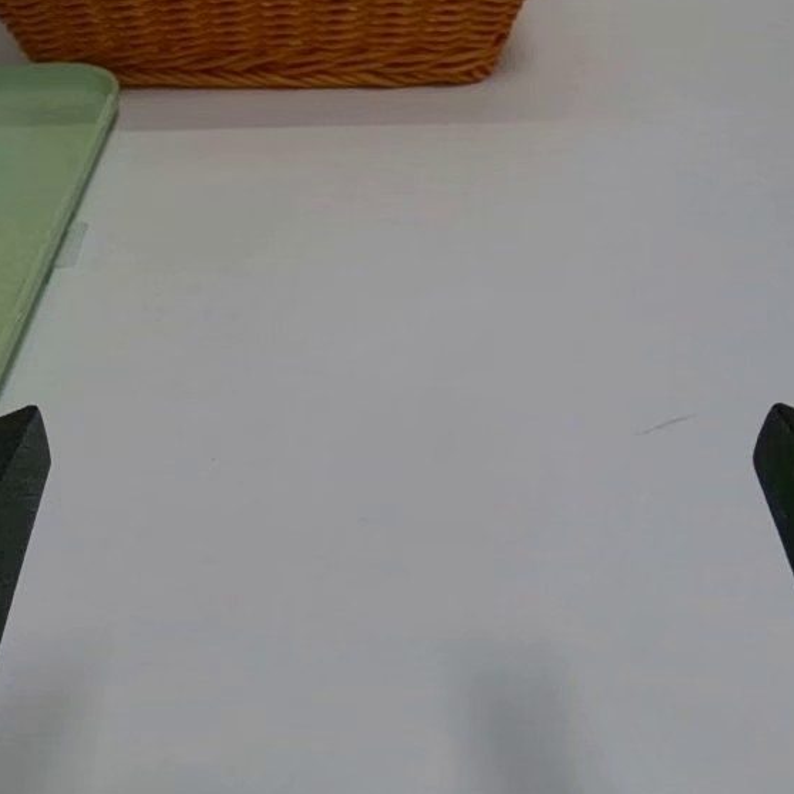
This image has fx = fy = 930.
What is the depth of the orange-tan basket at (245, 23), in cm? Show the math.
Real size ≈ 23.0 cm
Edges: (4, 22), (512, 22)
Size in pixels = 512 − 4 = 508 px
Depth = focal length × real size / size in pixels = 930 × 23.0 / 508 = 42.1 cm
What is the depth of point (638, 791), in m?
0.189
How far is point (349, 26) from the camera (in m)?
0.410
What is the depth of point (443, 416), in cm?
27.2
